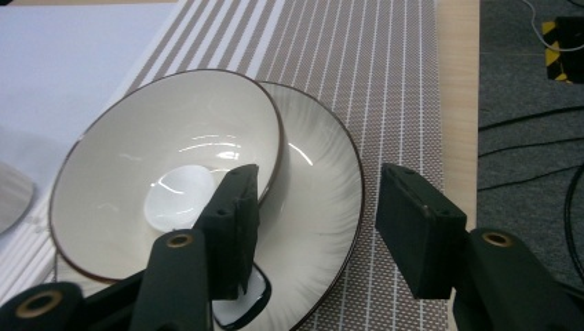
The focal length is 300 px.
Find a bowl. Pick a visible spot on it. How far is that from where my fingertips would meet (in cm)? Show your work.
Where the fingertips would meet: at (315, 183), depth: about 11.2 cm
Bowl: at (196, 126), depth: about 18.4 cm
Ahead = object depth - fingertip depth = 18.4 - 11.2 = 7.2 cm
Right of the fingertips: about -6.7 cm
Down from the fingertips: about -3.1 cm
Distance = sqrt(ahead^2 + right^2 + down^2) = sqrt(7.2^2 + (-6.7)^2 + (-3.1)^2) = 10.3 cm
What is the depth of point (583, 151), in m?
0.82
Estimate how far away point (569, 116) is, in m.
0.88
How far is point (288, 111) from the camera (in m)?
0.21
